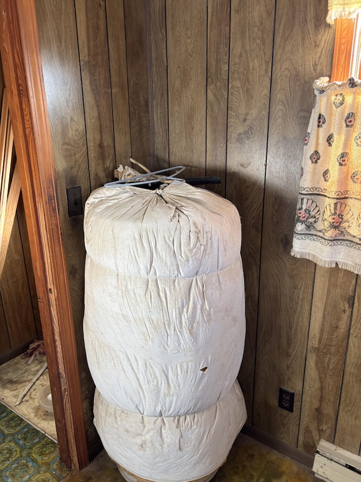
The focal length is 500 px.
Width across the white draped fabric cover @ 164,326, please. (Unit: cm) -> 61 centimeters.
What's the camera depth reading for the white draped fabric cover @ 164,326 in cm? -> 185 centimeters.
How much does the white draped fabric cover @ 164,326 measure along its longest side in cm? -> 112 centimeters.
